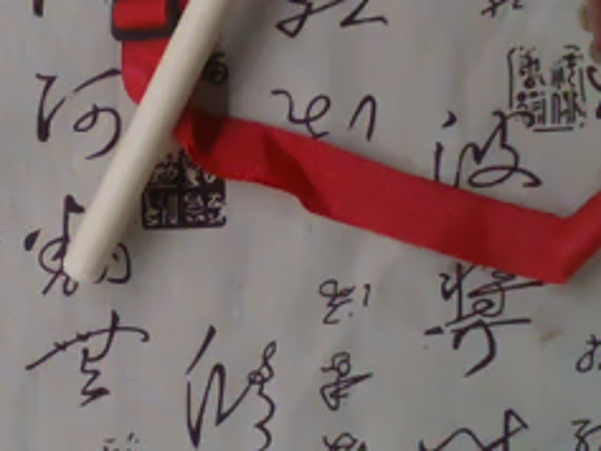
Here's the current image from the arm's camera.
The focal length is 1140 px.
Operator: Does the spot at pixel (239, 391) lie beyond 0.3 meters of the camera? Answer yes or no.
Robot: Yes
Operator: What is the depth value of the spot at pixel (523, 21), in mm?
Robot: I'd say 445 millimeters.
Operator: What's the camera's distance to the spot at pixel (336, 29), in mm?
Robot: 435 millimeters, roughly.
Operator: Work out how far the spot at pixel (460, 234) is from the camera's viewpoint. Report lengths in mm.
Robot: About 434 millimeters.
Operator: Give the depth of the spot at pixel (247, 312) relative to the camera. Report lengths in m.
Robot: Maybe 0.424 meters.
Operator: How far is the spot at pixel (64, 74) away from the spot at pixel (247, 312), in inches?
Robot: Roughly 4.4 inches in a straight line.
